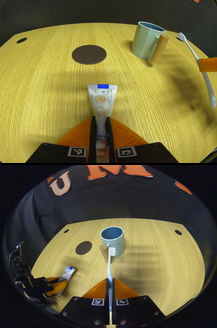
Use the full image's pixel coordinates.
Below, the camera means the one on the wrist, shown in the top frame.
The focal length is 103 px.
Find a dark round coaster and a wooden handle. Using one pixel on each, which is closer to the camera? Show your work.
Dark round coaster: pixel (89, 54), depth ≈ 27.1 cm
Wooden handle: pixel (160, 48), depth ≈ 19.8 cm
Compare the depths: 19.8 < 27.1
Closer to the camera: wooden handle
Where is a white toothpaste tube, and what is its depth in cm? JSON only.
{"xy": [101, 97], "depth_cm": 15.3}
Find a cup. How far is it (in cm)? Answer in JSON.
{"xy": [146, 41], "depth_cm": 22.2}
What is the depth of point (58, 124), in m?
0.14
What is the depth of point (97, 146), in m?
0.08
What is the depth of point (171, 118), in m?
0.15
